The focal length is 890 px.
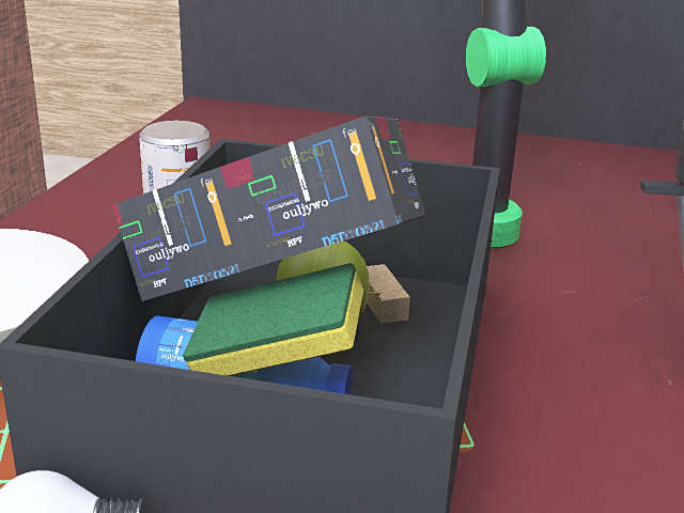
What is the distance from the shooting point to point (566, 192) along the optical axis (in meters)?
1.069

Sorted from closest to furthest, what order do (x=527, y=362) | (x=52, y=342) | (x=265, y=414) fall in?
(x=265, y=414) < (x=52, y=342) < (x=527, y=362)

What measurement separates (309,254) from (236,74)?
2.288 ft

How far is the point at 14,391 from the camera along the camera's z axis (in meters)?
0.517

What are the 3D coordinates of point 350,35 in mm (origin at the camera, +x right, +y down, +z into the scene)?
(11, -314, 1271)

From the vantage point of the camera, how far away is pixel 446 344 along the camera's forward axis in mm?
746

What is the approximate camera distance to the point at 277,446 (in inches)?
19.35

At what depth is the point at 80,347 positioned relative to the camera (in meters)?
0.593

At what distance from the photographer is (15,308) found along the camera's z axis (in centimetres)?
76.7

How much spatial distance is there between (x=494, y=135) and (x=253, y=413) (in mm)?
486

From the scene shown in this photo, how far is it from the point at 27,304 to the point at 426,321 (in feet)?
1.129

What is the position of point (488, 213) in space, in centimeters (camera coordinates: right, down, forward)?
(11.5, -3.4, 70.1)

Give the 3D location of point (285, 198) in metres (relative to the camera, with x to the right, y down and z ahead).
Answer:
(-0.037, -0.038, 0.591)

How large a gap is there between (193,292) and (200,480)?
0.995 feet

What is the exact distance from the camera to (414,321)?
0.779 metres

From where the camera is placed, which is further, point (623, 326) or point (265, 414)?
point (623, 326)

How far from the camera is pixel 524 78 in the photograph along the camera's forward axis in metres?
0.858

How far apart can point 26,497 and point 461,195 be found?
45.9cm

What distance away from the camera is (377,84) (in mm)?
1291

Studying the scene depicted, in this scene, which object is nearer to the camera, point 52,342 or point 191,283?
point 52,342

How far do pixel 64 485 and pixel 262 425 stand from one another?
0.396 feet

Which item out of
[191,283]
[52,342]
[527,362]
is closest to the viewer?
[52,342]
